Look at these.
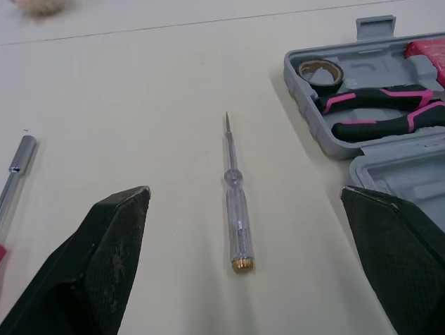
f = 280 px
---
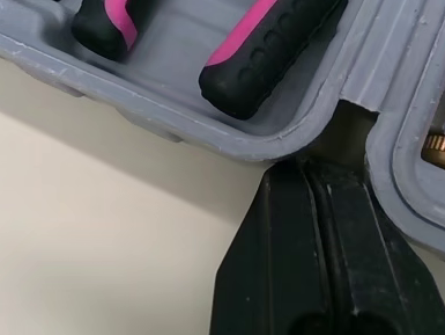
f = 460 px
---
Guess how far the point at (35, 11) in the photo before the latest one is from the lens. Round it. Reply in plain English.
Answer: Along the camera's viewing axis, the point at (35, 11) in the photo before the latest one is 0.31 m out.
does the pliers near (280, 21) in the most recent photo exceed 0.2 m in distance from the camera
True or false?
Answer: false
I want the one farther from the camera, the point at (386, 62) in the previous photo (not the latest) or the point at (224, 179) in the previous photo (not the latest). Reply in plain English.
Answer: Of the point at (386, 62) in the previous photo (not the latest) and the point at (224, 179) in the previous photo (not the latest), the one with the larger depth is the point at (386, 62) in the previous photo (not the latest).
